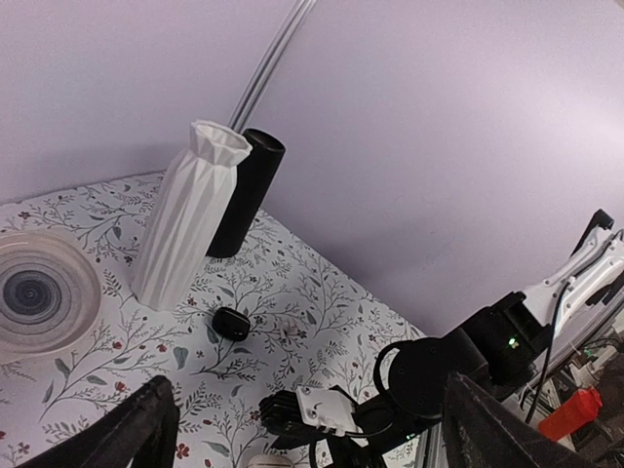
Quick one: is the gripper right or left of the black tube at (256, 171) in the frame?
Right

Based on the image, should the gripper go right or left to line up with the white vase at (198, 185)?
Left

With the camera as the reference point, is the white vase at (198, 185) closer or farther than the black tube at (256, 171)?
Closer

